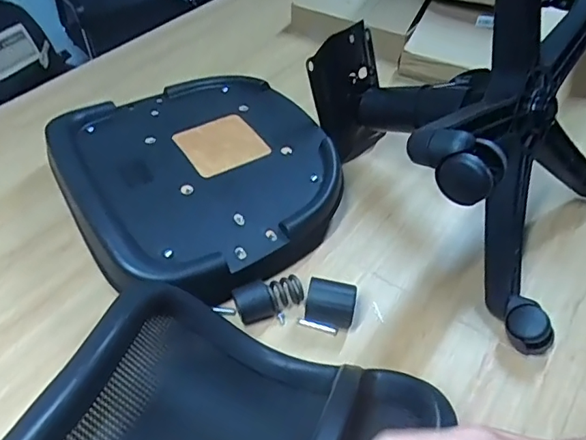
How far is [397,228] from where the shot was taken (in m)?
0.823

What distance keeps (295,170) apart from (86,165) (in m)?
0.320

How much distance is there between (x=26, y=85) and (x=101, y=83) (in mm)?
189

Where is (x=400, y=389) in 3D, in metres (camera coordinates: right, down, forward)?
(0.120, 0.188, 0.560)

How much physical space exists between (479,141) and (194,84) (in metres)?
0.644

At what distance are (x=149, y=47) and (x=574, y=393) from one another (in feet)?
3.692

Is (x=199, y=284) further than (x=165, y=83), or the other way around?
(x=165, y=83)

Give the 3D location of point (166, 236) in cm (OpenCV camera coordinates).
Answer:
(-17.5, 2.3, 69.6)

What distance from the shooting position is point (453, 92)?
745 millimetres

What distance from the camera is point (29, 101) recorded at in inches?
40.50

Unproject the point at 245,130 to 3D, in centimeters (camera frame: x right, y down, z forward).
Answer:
(-8.0, -15.3, 86.0)

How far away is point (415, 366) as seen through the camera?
650 millimetres

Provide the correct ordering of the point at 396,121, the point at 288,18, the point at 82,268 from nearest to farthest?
the point at 82,268 → the point at 396,121 → the point at 288,18

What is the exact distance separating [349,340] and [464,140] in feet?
1.084

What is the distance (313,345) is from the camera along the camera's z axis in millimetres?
670

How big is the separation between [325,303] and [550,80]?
16.58 inches

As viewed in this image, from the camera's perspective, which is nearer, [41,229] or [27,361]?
[27,361]

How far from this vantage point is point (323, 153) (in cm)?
81.2

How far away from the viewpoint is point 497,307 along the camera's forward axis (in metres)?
0.699

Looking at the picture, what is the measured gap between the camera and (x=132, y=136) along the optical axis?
851 mm

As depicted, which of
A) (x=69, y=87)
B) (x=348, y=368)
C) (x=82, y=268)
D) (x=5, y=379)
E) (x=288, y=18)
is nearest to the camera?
(x=348, y=368)

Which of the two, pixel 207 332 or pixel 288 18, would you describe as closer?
pixel 207 332

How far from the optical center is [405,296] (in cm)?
71.7
